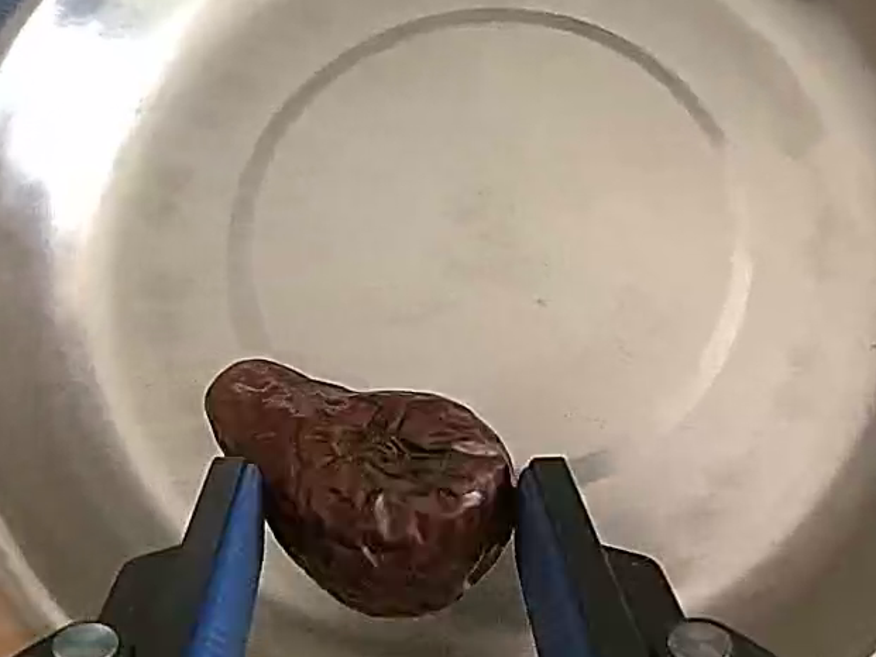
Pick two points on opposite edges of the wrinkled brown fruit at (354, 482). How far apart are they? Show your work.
Actual span: about 3.0 cm
Opposite edges: (331, 595), (373, 392)
Span in pixels = sqrt((373 - 331)^2 + (595 - 392)^2) = 207 px
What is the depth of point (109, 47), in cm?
19.7
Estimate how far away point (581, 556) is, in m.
0.092
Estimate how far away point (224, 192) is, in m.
0.194
